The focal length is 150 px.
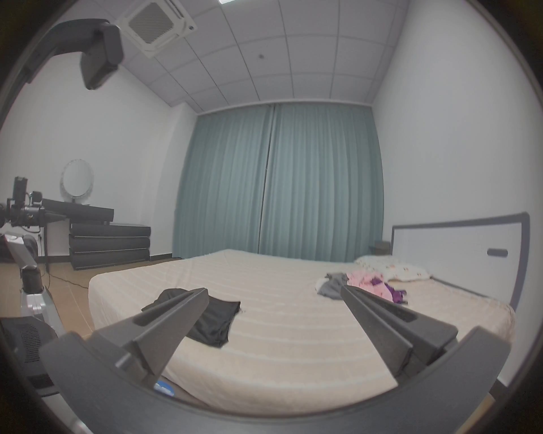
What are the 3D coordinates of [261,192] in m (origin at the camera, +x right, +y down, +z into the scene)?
(-0.140, -0.348, 2.057)

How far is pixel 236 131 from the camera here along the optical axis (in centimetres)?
227.1

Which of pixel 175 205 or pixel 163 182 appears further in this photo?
pixel 175 205

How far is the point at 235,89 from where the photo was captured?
75.51 inches

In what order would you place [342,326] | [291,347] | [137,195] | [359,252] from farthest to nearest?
1. [137,195]
2. [359,252]
3. [342,326]
4. [291,347]

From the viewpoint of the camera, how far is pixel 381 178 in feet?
5.683

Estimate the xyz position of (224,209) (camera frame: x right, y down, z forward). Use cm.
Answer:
(-70.8, -11.7, 216.6)

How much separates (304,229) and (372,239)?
3.124 feet

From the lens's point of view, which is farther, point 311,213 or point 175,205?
point 175,205

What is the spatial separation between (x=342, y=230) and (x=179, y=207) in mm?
2688

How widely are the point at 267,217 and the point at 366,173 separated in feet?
5.050

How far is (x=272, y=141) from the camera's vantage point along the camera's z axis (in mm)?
2096

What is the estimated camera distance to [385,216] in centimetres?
164.7

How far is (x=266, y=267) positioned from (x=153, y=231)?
2.045 metres

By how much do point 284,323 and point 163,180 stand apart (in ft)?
8.709

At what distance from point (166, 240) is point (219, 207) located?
3.919 feet

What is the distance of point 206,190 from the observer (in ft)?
7.472

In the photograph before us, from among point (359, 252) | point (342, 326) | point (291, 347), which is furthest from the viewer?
point (359, 252)

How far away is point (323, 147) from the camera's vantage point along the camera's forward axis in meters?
1.930

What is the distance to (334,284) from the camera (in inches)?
26.65

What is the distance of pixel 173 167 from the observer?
2.228 metres

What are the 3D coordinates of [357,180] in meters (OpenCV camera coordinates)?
(1.173, -0.508, 1.807)

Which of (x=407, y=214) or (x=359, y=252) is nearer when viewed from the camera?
(x=407, y=214)
